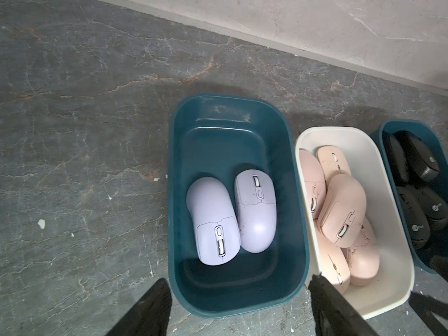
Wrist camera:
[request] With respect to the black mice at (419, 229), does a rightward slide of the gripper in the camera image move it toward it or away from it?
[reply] toward it
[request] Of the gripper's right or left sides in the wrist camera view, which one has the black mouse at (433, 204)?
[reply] right
